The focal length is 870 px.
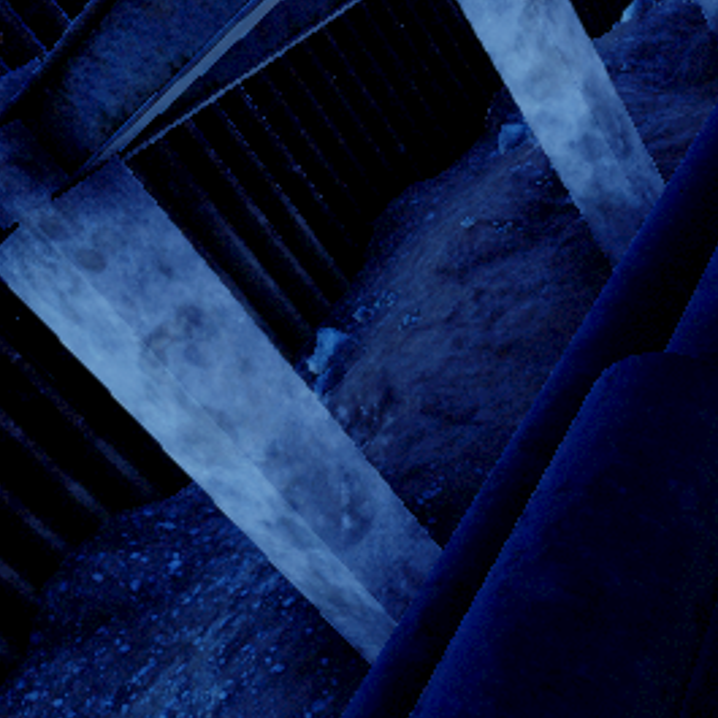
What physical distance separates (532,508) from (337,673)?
12.3 ft

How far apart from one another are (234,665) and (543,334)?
4.22 metres

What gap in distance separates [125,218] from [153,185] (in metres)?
5.79

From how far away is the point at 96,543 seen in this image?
8.41 m

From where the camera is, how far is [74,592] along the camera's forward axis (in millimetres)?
8034

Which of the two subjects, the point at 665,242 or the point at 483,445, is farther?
the point at 483,445

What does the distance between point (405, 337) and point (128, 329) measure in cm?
487

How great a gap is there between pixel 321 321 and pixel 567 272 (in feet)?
11.7

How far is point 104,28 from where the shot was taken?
384cm

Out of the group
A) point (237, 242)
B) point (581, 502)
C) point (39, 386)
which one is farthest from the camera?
point (237, 242)

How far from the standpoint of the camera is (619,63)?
42.4 ft

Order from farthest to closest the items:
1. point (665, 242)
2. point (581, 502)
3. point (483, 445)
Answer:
point (483, 445) > point (665, 242) > point (581, 502)

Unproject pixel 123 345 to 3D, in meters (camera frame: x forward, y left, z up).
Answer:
(4.63, 1.16, 0.02)

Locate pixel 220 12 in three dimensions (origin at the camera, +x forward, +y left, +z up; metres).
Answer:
(3.48, 0.47, 1.21)

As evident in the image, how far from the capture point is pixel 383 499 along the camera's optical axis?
5195 millimetres

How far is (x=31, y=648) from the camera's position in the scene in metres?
7.87

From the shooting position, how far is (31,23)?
10.0m

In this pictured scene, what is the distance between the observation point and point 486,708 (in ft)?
6.60

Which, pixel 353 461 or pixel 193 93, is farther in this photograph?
pixel 193 93

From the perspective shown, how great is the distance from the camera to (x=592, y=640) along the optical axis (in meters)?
2.12

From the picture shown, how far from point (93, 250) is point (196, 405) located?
2.84 ft

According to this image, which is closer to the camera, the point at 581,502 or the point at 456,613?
the point at 581,502

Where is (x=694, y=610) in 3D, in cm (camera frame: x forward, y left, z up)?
(232, -97, -73)
